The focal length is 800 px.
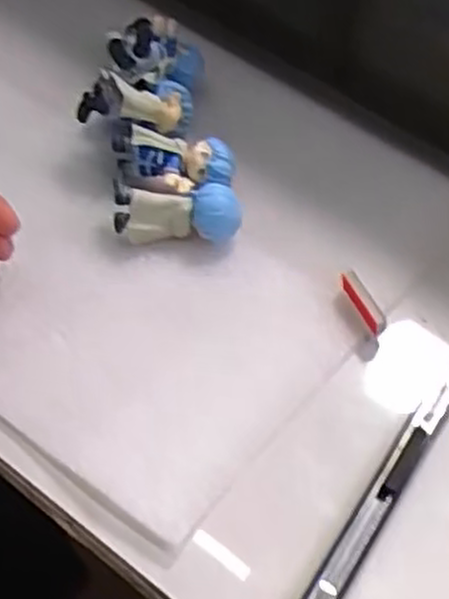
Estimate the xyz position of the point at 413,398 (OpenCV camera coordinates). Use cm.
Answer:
(8.9, 4.6, 36.7)

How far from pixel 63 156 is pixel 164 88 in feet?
0.220

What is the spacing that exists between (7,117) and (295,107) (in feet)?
0.542

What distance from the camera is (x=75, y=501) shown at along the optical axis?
34.5 cm

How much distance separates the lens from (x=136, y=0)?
0.548 meters

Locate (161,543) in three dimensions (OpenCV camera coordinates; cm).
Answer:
(-2.7, 10.2, 32.9)

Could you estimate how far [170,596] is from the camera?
0.318m

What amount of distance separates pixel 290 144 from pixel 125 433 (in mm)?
201

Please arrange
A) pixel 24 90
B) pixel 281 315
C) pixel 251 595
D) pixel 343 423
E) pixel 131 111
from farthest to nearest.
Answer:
1. pixel 24 90
2. pixel 131 111
3. pixel 281 315
4. pixel 343 423
5. pixel 251 595

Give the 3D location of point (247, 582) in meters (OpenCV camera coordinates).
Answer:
(0.009, 0.116, 0.318)

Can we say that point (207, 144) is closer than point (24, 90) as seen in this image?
Yes

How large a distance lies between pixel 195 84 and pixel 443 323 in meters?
0.205

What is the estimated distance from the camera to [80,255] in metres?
0.425

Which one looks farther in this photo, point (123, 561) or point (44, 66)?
point (44, 66)

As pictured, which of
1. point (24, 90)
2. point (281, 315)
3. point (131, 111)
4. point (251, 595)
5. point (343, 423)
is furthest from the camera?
point (24, 90)

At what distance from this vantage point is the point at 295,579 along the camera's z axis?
1.043 ft

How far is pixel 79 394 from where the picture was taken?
0.376 meters

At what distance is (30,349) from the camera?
1.287 ft

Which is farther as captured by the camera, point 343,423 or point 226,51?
point 226,51

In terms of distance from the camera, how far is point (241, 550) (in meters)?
0.326

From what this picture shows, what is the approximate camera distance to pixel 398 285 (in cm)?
40.6

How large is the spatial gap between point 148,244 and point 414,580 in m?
0.215

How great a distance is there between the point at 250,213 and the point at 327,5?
15.9 cm
